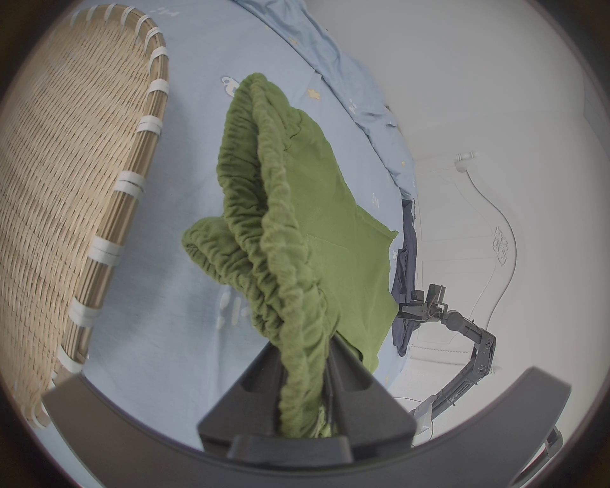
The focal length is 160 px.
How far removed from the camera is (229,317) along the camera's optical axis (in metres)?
0.133

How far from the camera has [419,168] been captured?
106.9 centimetres

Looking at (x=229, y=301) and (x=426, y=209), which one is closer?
(x=229, y=301)

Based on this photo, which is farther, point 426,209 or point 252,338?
point 426,209

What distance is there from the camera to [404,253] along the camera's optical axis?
57.6 cm

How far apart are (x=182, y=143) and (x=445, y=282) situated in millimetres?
1207

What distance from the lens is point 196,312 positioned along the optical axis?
0.369 ft

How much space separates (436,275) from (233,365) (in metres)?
1.126

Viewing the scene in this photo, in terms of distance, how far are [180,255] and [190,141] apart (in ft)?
0.331

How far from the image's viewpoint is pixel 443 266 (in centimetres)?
81.4

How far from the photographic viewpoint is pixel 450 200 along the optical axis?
0.866m

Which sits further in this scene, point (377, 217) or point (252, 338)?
point (377, 217)

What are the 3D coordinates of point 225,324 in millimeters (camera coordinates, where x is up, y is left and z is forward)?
(-72, 71, 129)

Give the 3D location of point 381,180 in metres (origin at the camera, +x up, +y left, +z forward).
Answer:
(0.218, -0.262, 0.508)

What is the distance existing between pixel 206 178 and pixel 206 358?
15.7 cm

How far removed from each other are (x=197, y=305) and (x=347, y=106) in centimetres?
53.3

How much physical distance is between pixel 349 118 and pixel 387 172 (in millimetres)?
299

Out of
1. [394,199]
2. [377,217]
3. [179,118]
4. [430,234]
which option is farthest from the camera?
[430,234]

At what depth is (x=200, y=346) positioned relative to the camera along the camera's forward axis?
0.110 m

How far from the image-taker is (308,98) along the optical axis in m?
0.247

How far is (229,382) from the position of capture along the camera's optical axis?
12.1cm

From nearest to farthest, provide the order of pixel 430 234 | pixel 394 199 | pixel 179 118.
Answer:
1. pixel 179 118
2. pixel 394 199
3. pixel 430 234

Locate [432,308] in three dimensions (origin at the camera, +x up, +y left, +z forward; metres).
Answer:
(-0.197, -0.396, 0.411)
